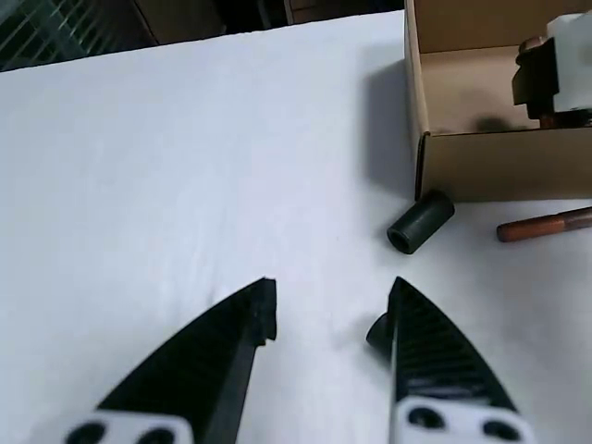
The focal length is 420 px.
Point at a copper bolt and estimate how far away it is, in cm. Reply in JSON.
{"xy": [546, 225], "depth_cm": 20.3}
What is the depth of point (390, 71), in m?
0.319
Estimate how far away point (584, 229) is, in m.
0.209
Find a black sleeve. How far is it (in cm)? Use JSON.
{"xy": [421, 223], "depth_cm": 21.0}
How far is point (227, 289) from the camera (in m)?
0.225
